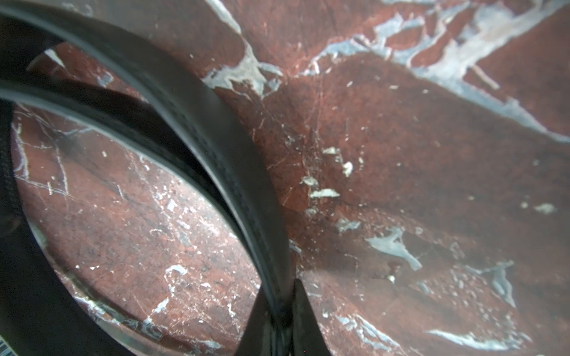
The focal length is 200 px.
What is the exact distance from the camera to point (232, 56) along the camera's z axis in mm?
78

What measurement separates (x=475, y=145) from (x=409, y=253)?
0.156 ft

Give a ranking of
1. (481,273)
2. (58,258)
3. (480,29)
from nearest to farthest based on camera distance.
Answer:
(480,29)
(481,273)
(58,258)

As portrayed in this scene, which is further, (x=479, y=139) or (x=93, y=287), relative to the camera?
(x=93, y=287)

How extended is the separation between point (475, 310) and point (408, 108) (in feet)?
0.304

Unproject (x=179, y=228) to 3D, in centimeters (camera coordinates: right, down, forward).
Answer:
(-5.8, 2.8, 11.5)

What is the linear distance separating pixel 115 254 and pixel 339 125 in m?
0.162

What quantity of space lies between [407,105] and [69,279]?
0.823 ft

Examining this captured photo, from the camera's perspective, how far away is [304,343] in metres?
0.061

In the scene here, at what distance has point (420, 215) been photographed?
0.082m

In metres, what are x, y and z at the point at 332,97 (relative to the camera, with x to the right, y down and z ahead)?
(0.020, -0.027, 0.075)

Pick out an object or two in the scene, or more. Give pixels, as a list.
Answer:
- loose belt [234, 172]

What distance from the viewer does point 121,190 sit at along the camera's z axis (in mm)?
115

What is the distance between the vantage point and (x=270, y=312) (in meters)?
0.072

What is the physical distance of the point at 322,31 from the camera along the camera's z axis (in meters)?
0.069

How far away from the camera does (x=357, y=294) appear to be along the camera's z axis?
0.335ft

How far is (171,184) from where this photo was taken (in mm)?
105

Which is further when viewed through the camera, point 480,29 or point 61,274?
point 61,274
